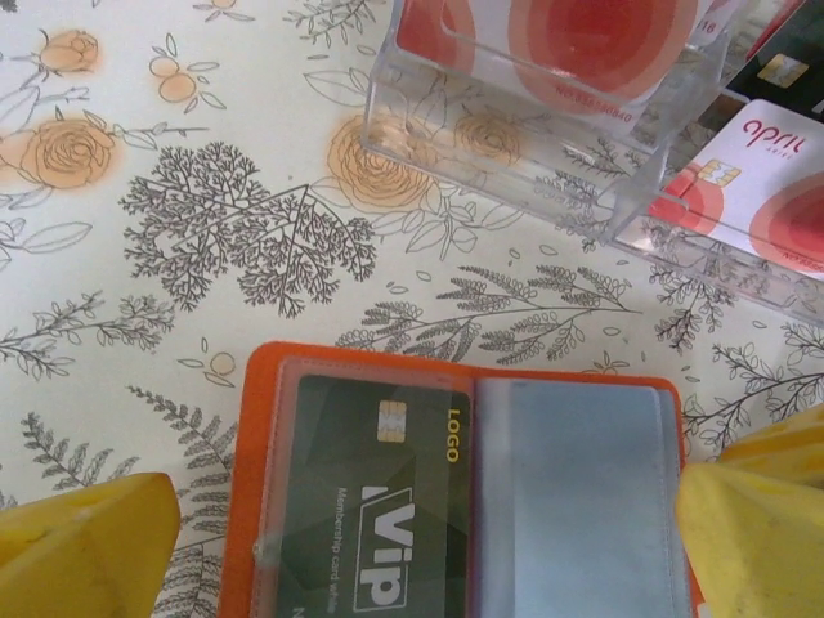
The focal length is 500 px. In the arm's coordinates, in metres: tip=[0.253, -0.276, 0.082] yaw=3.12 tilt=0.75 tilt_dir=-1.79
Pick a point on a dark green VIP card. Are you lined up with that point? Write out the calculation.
Dark green VIP card: pixel (376, 522)
Where the gripper would land if lowered straight down: (395, 481)
Gap right in the image ~ -0.006 m
Gap up in the image ~ -0.010 m
Image right, in the arm's axes = (cos(yaw), sin(yaw)) = (cos(3.12), sin(3.12)) = (-1.000, 0.022)
Image up, in the arm's axes = (-sin(yaw), cos(yaw)) = (-0.022, -1.000)
Move = gap right * image right + gap up * image up = -0.006 * (-1.000, 0.022) + (-0.010) * (-0.022, -1.000) = (0.006, 0.010) m
Goal = tip + move = (0.253, -0.276) + (0.006, 0.010) = (0.259, -0.266) m
Length of the move = sqrt(0.006**2 + 0.010**2) = 0.012 m
Lined up (within 0.02 m)? 0.012 < 0.02, so yes
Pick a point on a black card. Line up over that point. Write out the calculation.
Black card: pixel (782, 76)
Where the gripper would land if lowered straight down: (395, 481)
Gap right in the image ~ 0.117 m
Gap up in the image ~ 0.120 m
Image right, in the arm's axes = (cos(yaw), sin(yaw)) = (cos(3.12), sin(3.12)) = (-1.000, 0.022)
Image up, in the arm's axes = (-sin(yaw), cos(yaw)) = (-0.022, -1.000)
Move = gap right * image right + gap up * image up = 0.117 * (-1.000, 0.022) + 0.120 * (-0.022, -1.000) = (-0.120, -0.117) m
Goal = tip + move = (0.253, -0.276) + (-0.120, -0.117) = (0.133, -0.393) m
Length of the move = sqrt((-0.120)**2 + (-0.117)**2) = 0.168 m
Lined up before moving (within 0.02 m)? 0.168 >= 0.02, so no
